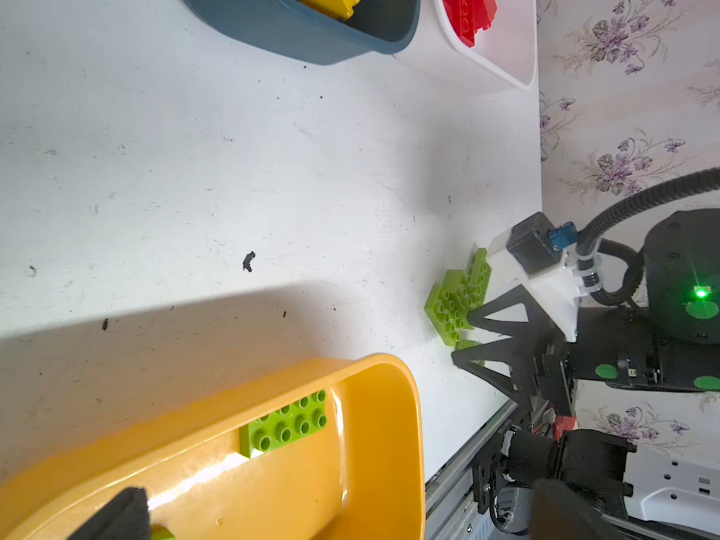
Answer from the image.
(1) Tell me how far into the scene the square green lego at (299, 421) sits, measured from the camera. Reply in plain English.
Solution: About 25.6 centimeters.
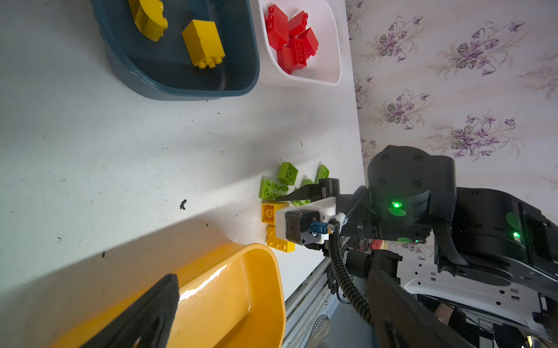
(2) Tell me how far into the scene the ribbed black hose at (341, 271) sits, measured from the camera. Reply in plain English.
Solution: About 15.4 centimeters.
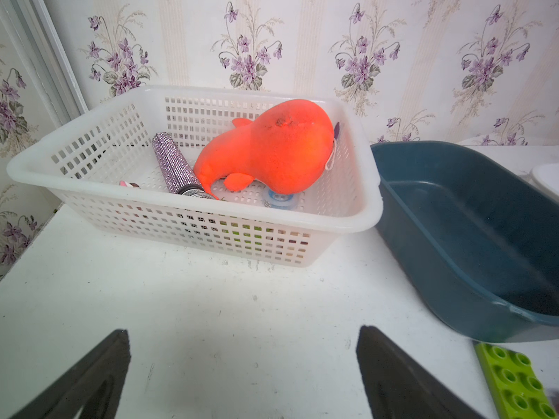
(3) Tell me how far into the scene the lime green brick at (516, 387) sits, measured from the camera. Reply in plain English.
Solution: About 17.7 centimeters.
